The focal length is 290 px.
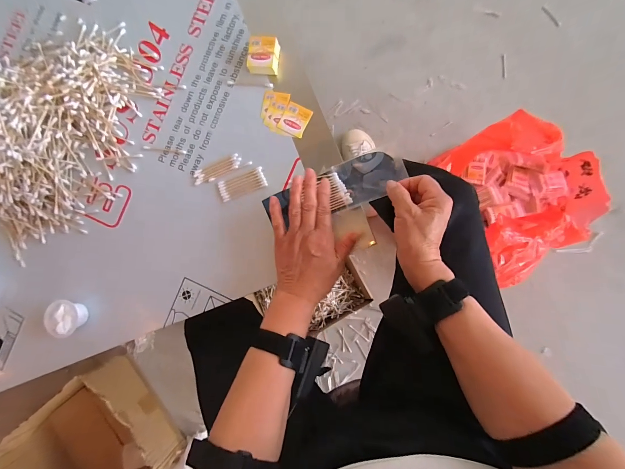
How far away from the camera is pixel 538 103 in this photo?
32.49 inches

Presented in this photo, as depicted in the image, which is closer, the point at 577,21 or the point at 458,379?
the point at 458,379

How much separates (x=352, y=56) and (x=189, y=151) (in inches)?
27.05

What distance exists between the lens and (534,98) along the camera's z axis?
82.2cm

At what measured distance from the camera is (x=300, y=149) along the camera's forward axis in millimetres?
426

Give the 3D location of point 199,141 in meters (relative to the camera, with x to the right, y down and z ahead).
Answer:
(-0.176, -0.145, 0.444)

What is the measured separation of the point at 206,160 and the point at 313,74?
59.2 centimetres

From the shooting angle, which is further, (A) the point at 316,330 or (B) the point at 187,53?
(A) the point at 316,330

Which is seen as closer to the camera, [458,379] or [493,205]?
[458,379]

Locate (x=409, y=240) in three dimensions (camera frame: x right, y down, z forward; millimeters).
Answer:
(107, 6, 316)

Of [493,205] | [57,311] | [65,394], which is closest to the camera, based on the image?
[57,311]

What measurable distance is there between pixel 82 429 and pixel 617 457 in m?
1.268

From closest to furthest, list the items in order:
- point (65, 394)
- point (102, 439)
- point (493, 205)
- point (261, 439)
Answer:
1. point (261, 439)
2. point (493, 205)
3. point (65, 394)
4. point (102, 439)

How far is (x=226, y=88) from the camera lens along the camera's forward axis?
0.443 meters

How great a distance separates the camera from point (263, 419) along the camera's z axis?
0.281 meters

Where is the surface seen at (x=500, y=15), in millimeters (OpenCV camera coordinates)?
(554, -646, 842)

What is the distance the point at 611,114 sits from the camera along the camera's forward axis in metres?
0.796

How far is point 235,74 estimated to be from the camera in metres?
0.442

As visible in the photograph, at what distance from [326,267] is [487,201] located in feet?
1.800

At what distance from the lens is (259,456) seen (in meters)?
0.267

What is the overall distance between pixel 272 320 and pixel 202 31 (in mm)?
455

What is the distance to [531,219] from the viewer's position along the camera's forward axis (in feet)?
2.078

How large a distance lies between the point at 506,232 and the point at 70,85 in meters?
0.791
